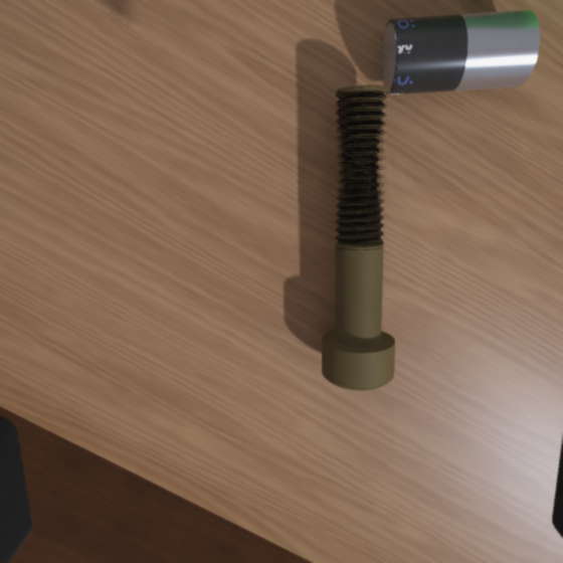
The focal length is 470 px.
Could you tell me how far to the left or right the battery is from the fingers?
right 0.060 metres
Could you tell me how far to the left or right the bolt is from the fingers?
right 0.028 metres
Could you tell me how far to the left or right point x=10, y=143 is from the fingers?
left 0.115 metres
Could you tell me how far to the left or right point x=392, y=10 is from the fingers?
right 0.041 metres
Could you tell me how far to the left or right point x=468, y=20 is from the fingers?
right 0.064 metres
